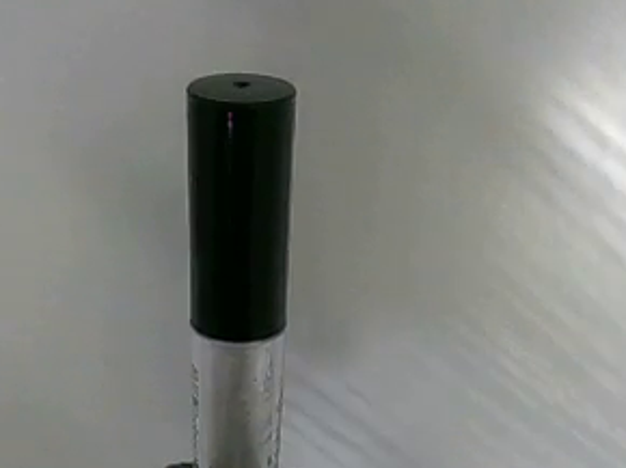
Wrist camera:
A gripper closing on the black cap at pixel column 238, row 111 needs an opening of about 0.013 m.
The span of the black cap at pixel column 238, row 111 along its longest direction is 0.035 m.
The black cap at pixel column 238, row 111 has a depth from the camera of 0.101 m.
